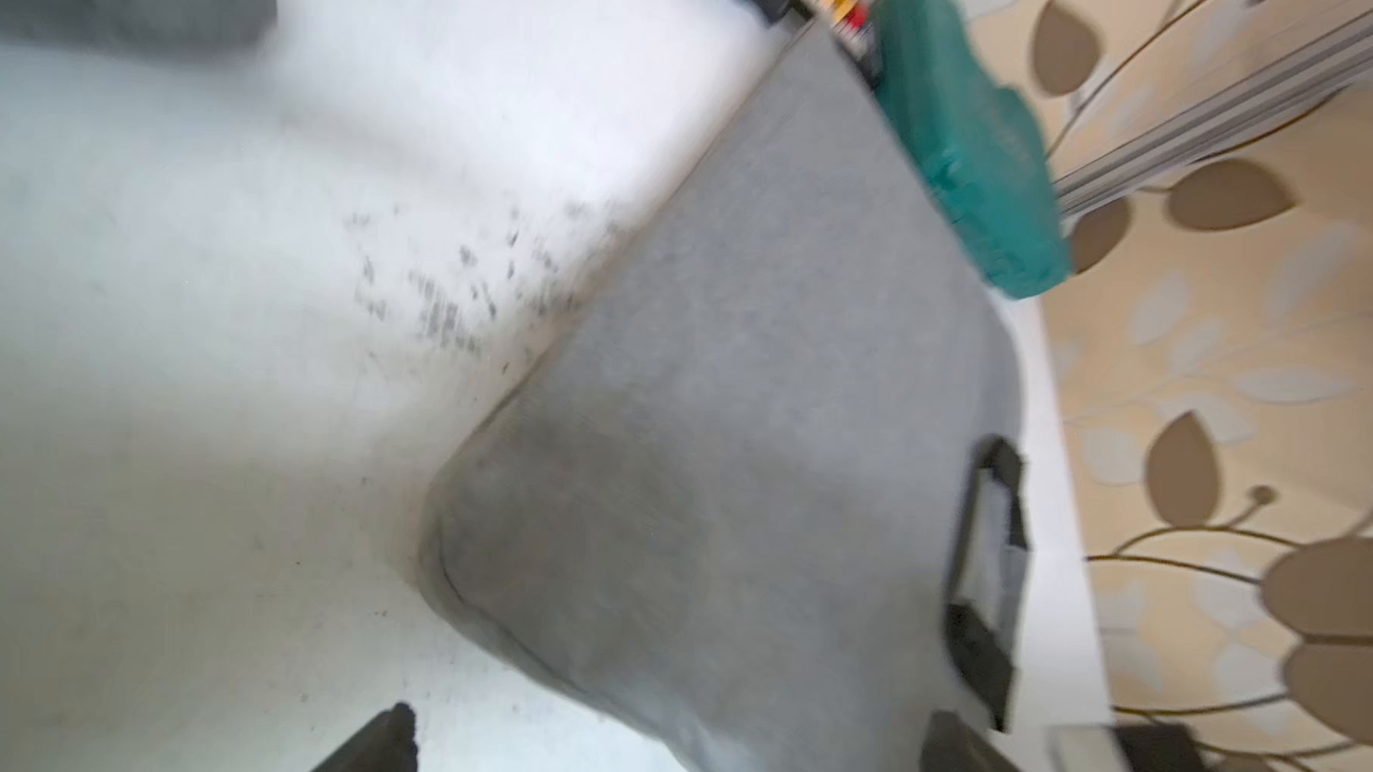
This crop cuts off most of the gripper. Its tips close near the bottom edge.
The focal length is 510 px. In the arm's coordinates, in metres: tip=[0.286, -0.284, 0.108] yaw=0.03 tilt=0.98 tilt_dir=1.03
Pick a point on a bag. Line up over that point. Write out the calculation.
Bag: at (724, 522)
Where the gripper would land: (487, 690)
Offset right in the image ~ 0.073 m
Offset up in the image ~ 0.053 m
Image right, in the arm's axes = (cos(yaw), sin(yaw)) = (cos(0.03), sin(0.03)) = (1.000, 0.030)
Image up, in the arm's axes = (-sin(yaw), cos(yaw)) = (-0.030, 1.000)
Move = offset right * image right + offset up * image up = 0.073 * (1.000, 0.030) + 0.053 * (-0.030, 1.000) = (0.071, 0.055) m
Target = tip + move = (0.286, -0.284) + (0.071, 0.055) = (0.357, -0.229) m
Length of the move = sqrt(0.071**2 + 0.055**2) = 0.090 m
Lined up before the move (within 0.02 m)? 0.090 >= 0.02, so no
